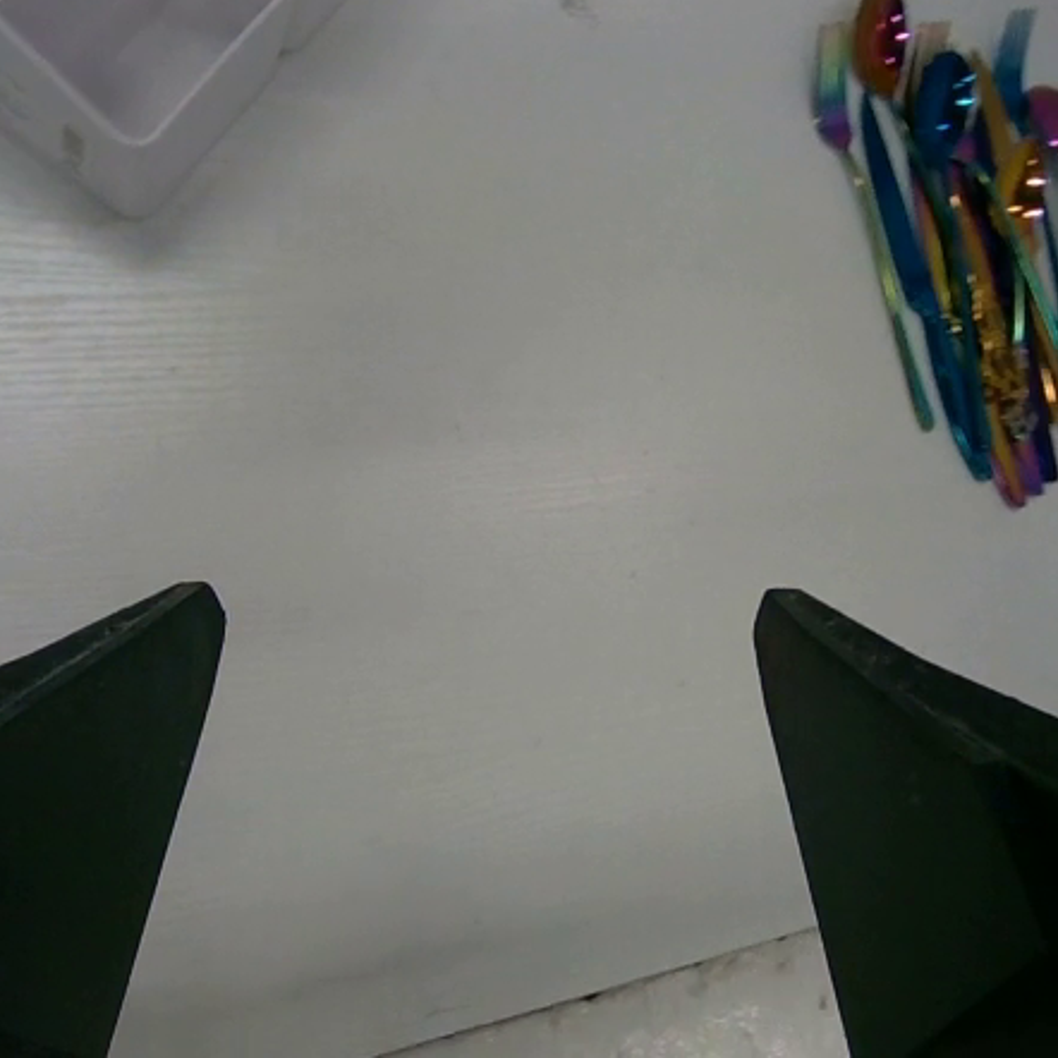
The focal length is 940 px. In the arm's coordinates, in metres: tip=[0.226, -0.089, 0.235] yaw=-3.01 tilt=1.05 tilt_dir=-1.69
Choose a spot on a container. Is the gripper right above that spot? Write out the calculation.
Container: pixel (125, 29)
Going straight down, the gripper lands at: (276, 607)
Gap right in the image: about -0.065 m
Gap up in the image: about 0.208 m
Image right, in the arm's axes = (cos(yaw), sin(yaw)) = (cos(-3.01), sin(-3.01)) = (-0.991, -0.131)
Image up, in the arm's axes = (-sin(yaw), cos(yaw)) = (0.131, -0.991)
Move = gap right * image right + gap up * image up = -0.065 * (-0.991, -0.131) + 0.208 * (0.131, -0.991) = (0.092, -0.198) m
New position = tip + move = (0.226, -0.089) + (0.092, -0.198) = (0.318, -0.287) m
Distance to move = sqrt(0.092^2 + (-0.198)^2) = 0.218 m
Lined up (within 0.02 m)? 0.218 >= 0.02, so no
